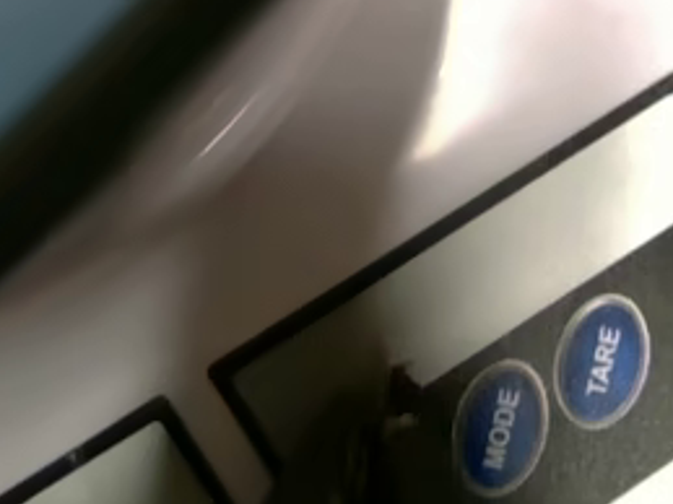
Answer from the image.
Going by the picture, should the scale at (510, 214) be shifted left or right to make it more off-centre?
right

If a grasp were aimed at the exact centre of this view, on which side of the gripper would the scale at (510, 214) be, right or left?
right

